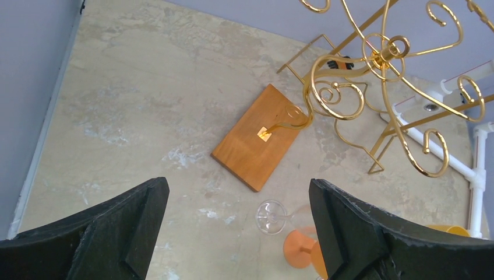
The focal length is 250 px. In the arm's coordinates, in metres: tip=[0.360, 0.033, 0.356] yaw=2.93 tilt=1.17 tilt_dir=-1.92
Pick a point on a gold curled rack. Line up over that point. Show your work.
Gold curled rack: pixel (381, 55)
Where the gripper would land: (183, 209)
Error right in the picture: about 0.157 m
Error up in the picture: about 0.141 m
Picture right, in the arm's axes = (cos(yaw), sin(yaw)) = (cos(2.93), sin(2.93)) = (-0.978, 0.210)
Picture up, in the arm's axes = (-sin(yaw), cos(yaw)) = (-0.210, -0.978)
Move = error right * picture right + error up * picture up = 0.157 * (-0.978, 0.210) + 0.141 * (-0.210, -0.978) = (-0.183, -0.105) m
New position = tip + move = (0.360, 0.033) + (-0.183, -0.105) = (0.177, -0.072) m
Length of the move = sqrt((-0.183)^2 + (-0.105)^2) = 0.211 m
Lined up before the move (within 0.02 m)? 0.211 >= 0.02, so no
